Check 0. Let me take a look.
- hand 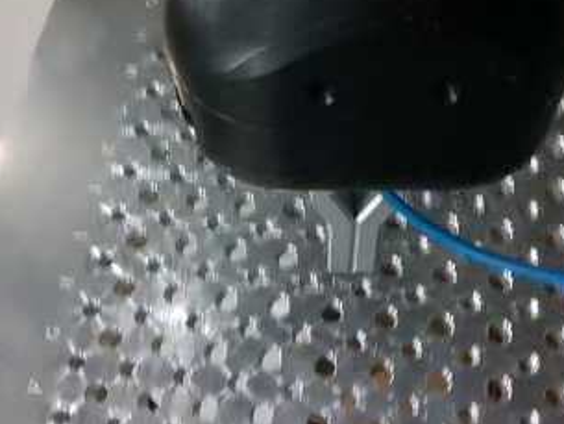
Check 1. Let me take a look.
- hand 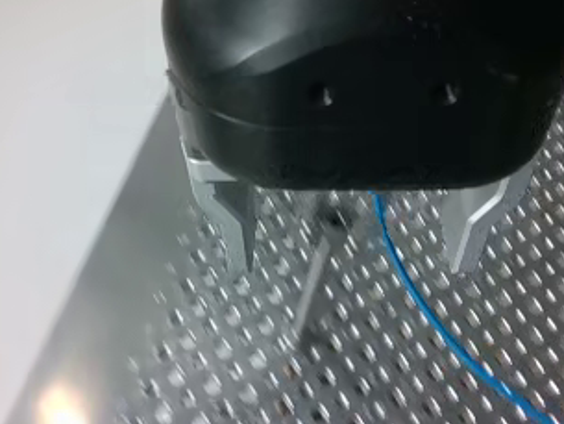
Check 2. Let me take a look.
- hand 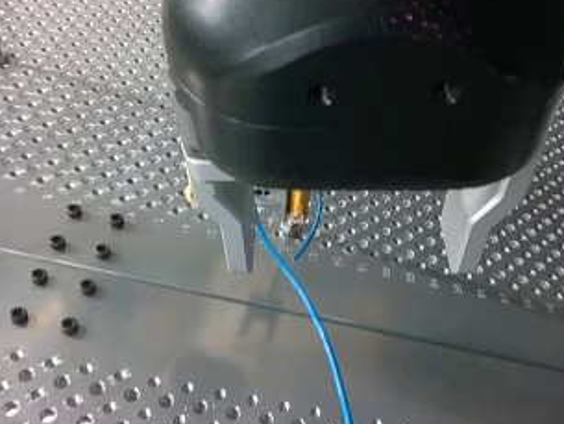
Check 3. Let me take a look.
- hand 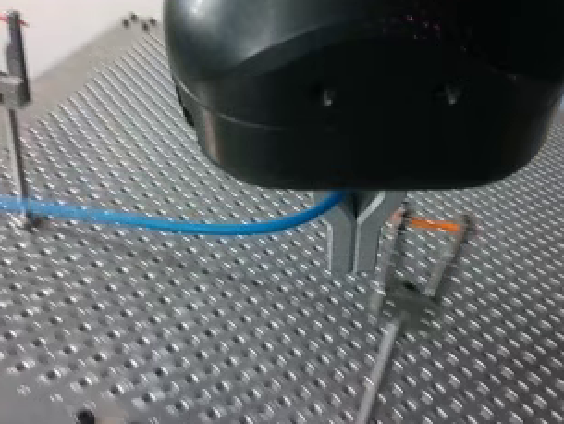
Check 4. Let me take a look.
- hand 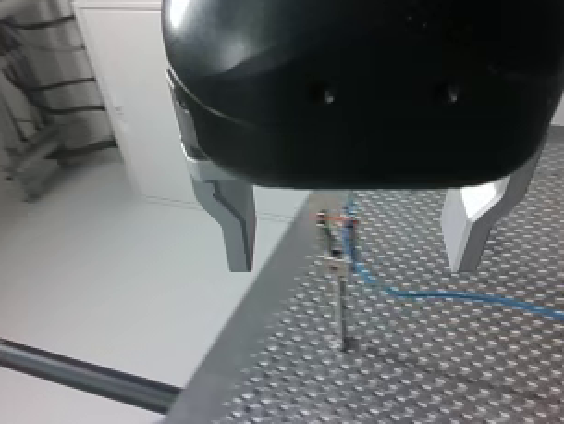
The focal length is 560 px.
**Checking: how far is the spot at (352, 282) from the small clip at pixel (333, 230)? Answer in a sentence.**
The distance is about 17.2 cm.

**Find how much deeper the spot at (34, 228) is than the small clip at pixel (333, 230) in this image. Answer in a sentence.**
It's 156.3 cm deeper.

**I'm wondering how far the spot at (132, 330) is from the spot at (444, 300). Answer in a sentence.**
That's roughly 118.8 cm.

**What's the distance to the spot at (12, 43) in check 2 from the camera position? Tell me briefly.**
53.7 cm.

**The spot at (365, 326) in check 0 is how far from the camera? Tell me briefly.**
About 20.6 cm from the camera.

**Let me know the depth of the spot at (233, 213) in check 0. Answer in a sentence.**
Its depth is about 22.8 cm.

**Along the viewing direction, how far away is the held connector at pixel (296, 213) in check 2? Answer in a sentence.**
The depth is 45.4 cm.

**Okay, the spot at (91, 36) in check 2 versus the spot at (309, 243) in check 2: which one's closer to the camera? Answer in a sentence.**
Pretty sure it's the spot at (309, 243) in check 2.

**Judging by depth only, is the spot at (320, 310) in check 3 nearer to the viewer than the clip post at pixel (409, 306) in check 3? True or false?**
false

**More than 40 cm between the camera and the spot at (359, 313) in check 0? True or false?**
false

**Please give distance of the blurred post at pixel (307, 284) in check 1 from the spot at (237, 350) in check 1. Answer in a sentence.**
The distance is about 5.7 cm.

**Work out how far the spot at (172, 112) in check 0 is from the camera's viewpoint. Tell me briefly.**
Maybe 24.9 cm.

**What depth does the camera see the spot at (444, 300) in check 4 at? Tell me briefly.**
Close to 60.5 cm.

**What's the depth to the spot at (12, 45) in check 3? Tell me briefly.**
Depth: 37.4 cm.

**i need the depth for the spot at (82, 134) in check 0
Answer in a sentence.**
It's about 25.0 cm away.

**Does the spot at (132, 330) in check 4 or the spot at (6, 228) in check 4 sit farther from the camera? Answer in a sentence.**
The farther one is the spot at (6, 228) in check 4.

